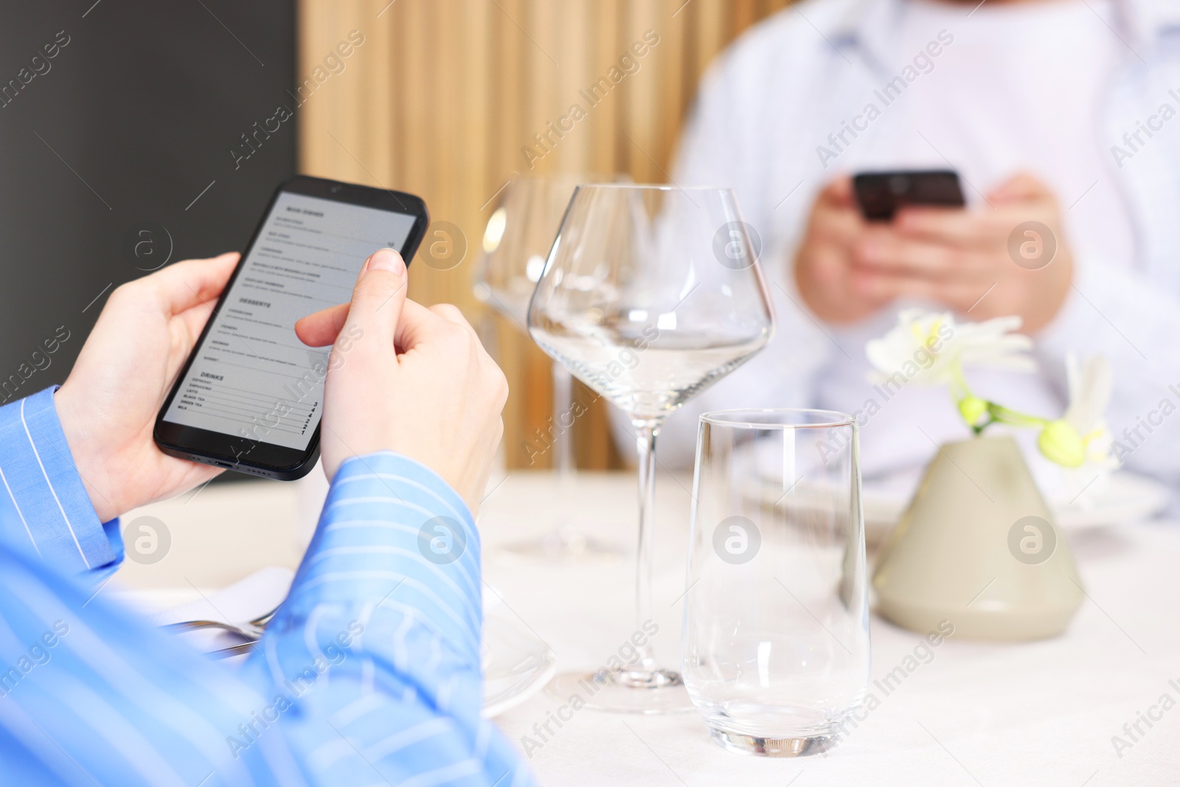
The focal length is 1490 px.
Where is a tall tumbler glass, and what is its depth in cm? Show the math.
Location: (776, 580)
Edges: (776, 754), (778, 409)
Size in the image = √((778 - 776)² + (754 - 409)²) = 345 px
Physical size ≈ 12.4 cm
Distance from the camera = focal length · physical size / size in the image = 1490 · 12.4 / 345 = 53.6 cm
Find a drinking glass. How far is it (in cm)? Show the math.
Location: (649, 347)
Edges: (628, 708), (656, 188)
Size in the image = √((656 - 628)² + (708 - 188)²) = 521 px
Physical size ≈ 21.7 cm
Distance from the camera = focal length · physical size / size in the image = 1490 · 21.7 / 521 = 62.1 cm
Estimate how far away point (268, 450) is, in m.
0.629
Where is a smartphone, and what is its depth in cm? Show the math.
Location: (259, 341)
Edges: (208, 464), (359, 185)
Size in the image = √((359 - 208)² + (464 - 185)²) = 317 px
Physical size ≈ 14.2 cm
Distance from the camera = focal length · physical size / size in the image = 1490 · 14.2 / 317 = 66.7 cm
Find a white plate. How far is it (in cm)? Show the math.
Location: (271, 586)
Edges: (115, 592), (554, 667)
Size in the image = √((554 - 115)² + (667 - 592)²) = 445 px
Physical size ≈ 18.7 cm
Distance from the camera = focal length · physical size / size in the image = 1490 · 18.7 / 445 = 62.6 cm
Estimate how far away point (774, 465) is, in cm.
53.3
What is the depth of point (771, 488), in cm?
53.6
